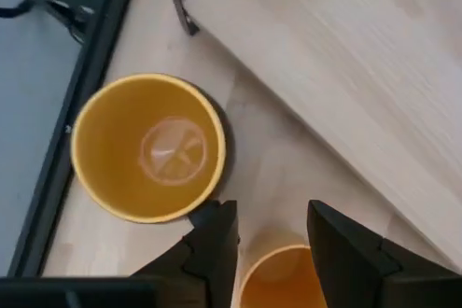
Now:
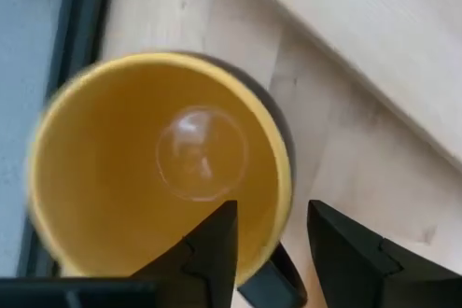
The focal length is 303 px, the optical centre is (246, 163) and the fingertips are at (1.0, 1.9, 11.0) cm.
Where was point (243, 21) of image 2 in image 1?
[209, 61]
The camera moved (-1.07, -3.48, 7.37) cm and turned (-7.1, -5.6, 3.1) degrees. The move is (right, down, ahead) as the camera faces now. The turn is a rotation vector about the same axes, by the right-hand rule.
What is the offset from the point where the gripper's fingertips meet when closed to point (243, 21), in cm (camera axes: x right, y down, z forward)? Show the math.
Match in image 1: (209, 61)
Lens distortion: small
Without the rotation = (209, 61) rotated by (7.1, 5.6, -3.1) degrees = (231, 20)
Shift in x = 231 - 243 = -12 px
Pixels from centre = 231 - 246 = -15 px
Depth = (focal length * move right - pixels from centre * move ahead) / shift = (303 * (-1.07) - (-15) * 7.37) / (-12) = (-324.21 - (-110.55)) / (-12) = -213.66 / (-12) = 17.8 cm
Right of the camera = (x - centre x) * depth / focal length = (243 - 246) * 17.8 / 303 = -0.2 cm
Down from the camera = (y - centre y) * depth / focal length = (21 - 163) * 17.8 / 303 = -8.3 cm
Offset = (right, down, depth) - fingertips = (-0.2, -8.3, 17.8) - (1.0, 1.9, 11.0) = (-1.2, -10.2, 6.8) cm
Is that point where the fingertips would close? no
